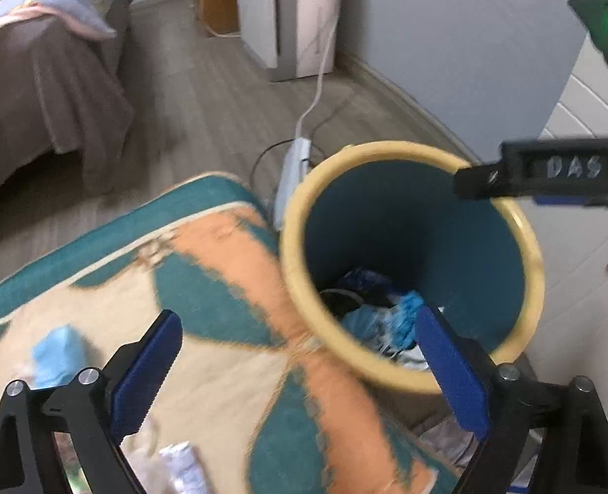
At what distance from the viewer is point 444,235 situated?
1.230ft

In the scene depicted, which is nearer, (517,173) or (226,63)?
(517,173)

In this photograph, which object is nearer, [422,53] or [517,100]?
[517,100]

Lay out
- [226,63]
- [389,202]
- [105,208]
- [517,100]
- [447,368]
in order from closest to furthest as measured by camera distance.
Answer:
[447,368], [389,202], [517,100], [105,208], [226,63]

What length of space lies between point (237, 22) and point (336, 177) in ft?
4.49

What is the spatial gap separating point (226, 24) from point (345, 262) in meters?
1.36

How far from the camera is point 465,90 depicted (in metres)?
0.55

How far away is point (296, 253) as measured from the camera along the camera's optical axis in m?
0.24

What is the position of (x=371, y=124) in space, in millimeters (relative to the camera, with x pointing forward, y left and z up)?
(767, -185, 331)

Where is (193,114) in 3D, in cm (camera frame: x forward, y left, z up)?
(78.6, 32.3, 38.4)

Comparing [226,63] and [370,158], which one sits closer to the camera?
[370,158]

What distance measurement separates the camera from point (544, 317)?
0.38 meters

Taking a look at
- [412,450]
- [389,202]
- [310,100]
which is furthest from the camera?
[310,100]

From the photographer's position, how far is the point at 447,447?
347mm

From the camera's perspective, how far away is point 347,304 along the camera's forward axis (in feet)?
1.36

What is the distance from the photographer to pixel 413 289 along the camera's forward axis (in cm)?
47.0

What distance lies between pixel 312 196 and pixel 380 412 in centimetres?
19.5

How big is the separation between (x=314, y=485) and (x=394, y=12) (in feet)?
3.07

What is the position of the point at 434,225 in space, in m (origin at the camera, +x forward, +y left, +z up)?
(0.376, -0.173, 0.027)

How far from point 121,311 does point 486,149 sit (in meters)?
0.72

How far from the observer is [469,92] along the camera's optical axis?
21.29 inches

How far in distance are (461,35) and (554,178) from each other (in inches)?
24.71

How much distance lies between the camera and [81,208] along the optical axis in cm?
59.4
